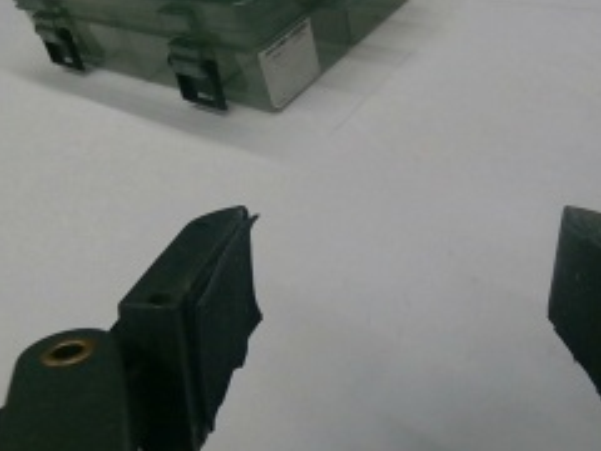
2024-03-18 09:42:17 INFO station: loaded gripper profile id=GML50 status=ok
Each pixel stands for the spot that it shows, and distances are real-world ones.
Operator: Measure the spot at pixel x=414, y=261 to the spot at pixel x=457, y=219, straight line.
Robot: The real-world distance between the spot at pixel x=414, y=261 and the spot at pixel x=457, y=219 is approximately 0.9 inches.
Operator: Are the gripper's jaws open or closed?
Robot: The gripper's jaws are open.
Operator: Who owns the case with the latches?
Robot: Can't tell from the photo
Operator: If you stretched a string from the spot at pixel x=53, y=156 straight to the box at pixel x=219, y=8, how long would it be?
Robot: The direct distance between the spot at pixel x=53, y=156 and the box at pixel x=219, y=8 works out to 4.4 inches.
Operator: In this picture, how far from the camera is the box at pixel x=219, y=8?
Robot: In this image, the depth of the box at pixel x=219, y=8 is roughly 8.8 inches.
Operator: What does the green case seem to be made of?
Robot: Translucent plastic
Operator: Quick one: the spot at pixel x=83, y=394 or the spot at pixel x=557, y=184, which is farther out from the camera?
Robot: Between the spot at pixel x=557, y=184 and the spot at pixel x=83, y=394, the one lying at greater depth is the spot at pixel x=557, y=184.
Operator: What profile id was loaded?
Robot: The loaded profile id was GML50.
